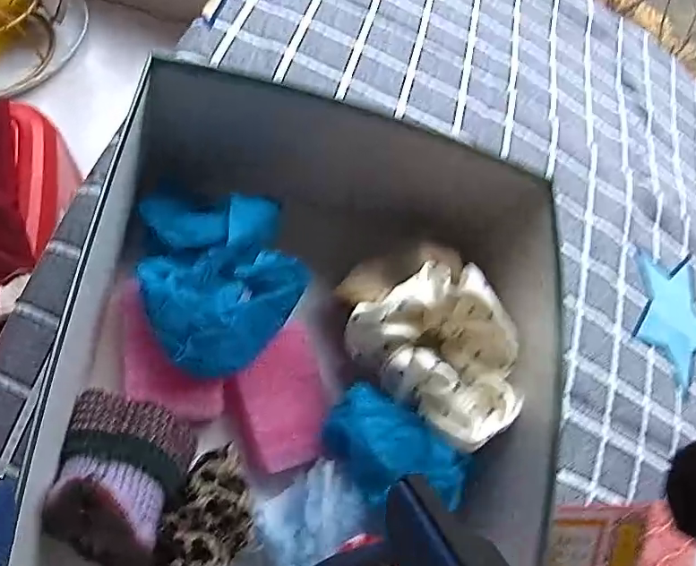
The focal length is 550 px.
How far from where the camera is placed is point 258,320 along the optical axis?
0.768 feet

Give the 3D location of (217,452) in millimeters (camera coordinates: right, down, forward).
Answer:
(-54, 72, 220)

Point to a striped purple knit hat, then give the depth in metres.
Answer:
(117, 474), 0.190 metres

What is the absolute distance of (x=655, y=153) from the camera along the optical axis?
1.570ft

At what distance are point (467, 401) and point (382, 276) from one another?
0.088 m

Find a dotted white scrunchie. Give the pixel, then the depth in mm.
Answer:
(437, 343), 249 mm

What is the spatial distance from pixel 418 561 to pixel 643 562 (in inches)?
4.92

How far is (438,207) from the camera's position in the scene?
0.991ft

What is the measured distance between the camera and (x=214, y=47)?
341mm

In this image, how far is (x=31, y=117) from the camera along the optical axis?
543 millimetres

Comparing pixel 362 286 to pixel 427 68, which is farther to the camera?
pixel 427 68

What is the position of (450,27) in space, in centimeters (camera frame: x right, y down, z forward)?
(9.8, -21.5, 43.0)

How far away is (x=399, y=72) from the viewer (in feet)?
1.279

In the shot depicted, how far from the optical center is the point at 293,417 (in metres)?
0.256

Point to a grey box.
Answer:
[348, 156]

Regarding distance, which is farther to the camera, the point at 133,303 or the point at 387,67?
the point at 387,67

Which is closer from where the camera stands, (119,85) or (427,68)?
(427,68)

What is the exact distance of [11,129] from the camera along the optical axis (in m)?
0.521

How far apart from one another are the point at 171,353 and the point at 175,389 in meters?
0.025
